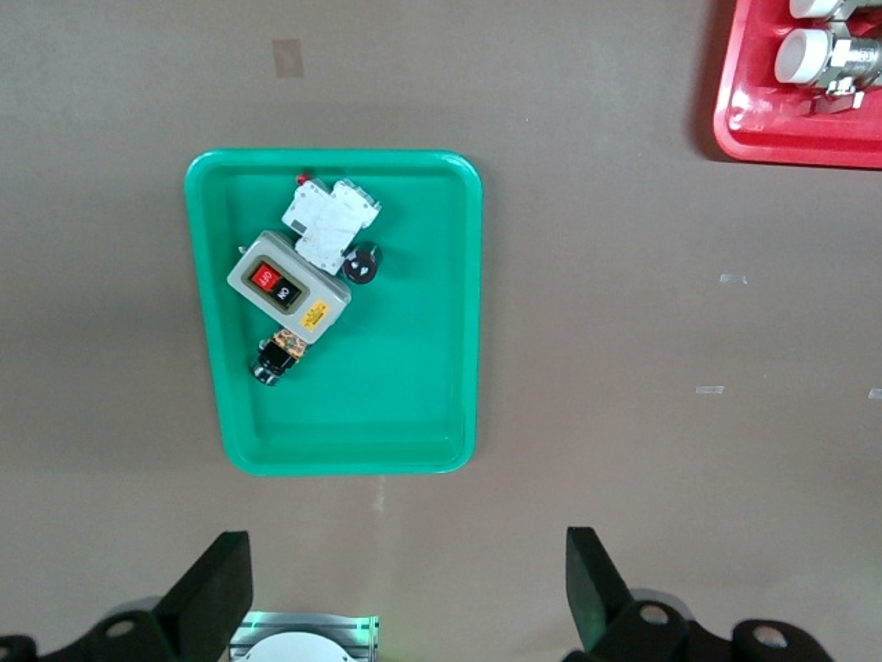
| end effector approach distance the green tray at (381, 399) | 413 mm |
| lateral move to align with the green tray | Left by 60 mm |
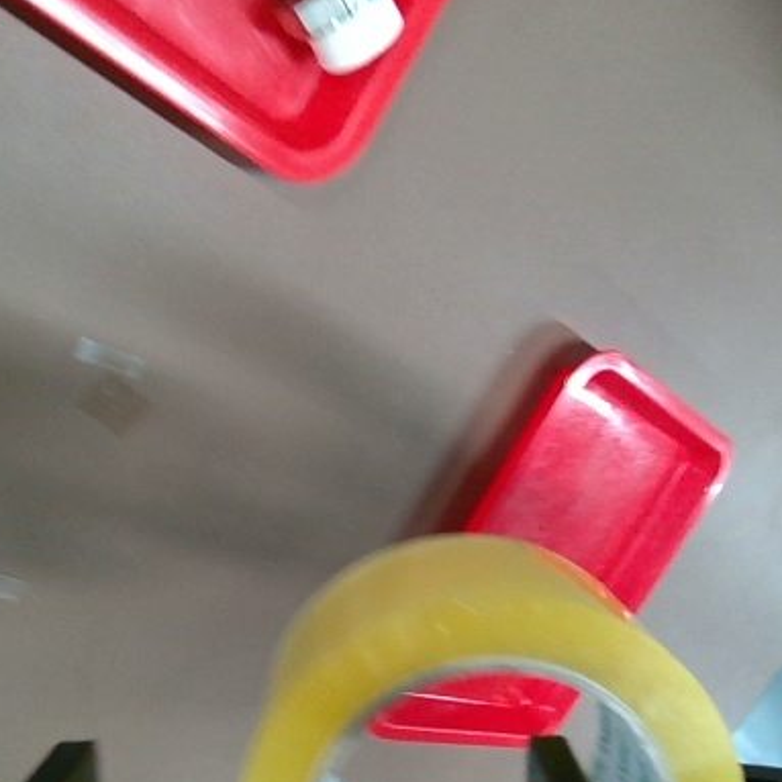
| end effector approach distance the tape | 27 mm |
| lateral move to align with the tape | Right by 26 mm |
